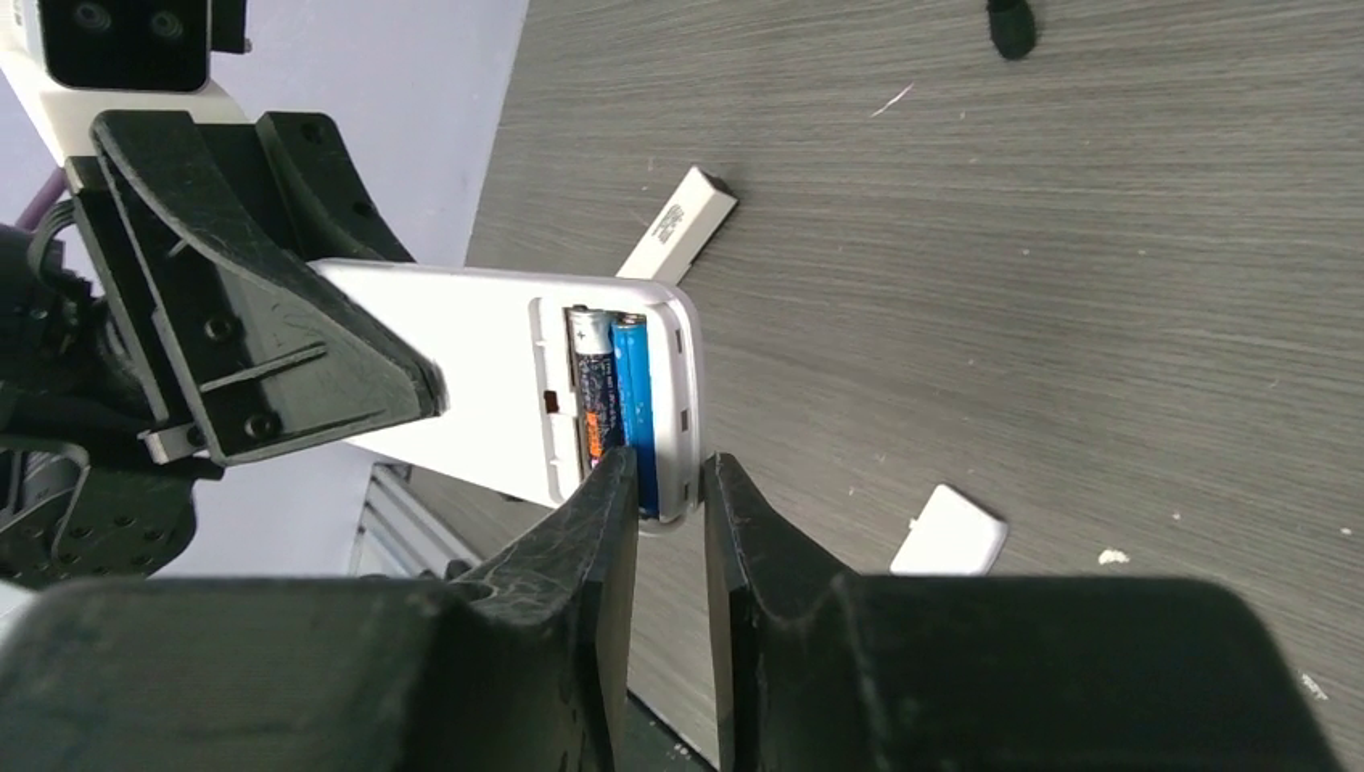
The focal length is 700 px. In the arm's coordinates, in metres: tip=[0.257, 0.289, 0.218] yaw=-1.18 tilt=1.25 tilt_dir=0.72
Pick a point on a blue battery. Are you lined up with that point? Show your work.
Blue battery: pixel (628, 330)
Going straight down, the gripper lands at: (1022, 509)
Error right in the picture ≈ 0.011 m (measured parallel to the ground, though from here the point appears left of the landing spot)
Error up in the picture ≈ 0.024 m
Picture right, in the arm's axes = (cos(yaw), sin(yaw)) = (cos(-1.18), sin(-1.18)) = (0.381, -0.925)
Picture up, in the arm's axes = (-sin(yaw), cos(yaw)) = (0.925, 0.381)
Move = error right × picture right + error up × picture up = 0.011 × (0.381, -0.925) + 0.024 × (0.925, 0.381) = (0.026, -0.001) m
New position = tip + move = (0.257, 0.289) + (0.026, -0.001) = (0.283, 0.288) m
Length of the move = √(0.026² + (-0.001)²) = 0.026 m
Lined up (within 0.02 m)? 0.026 ≥ 0.02, so no
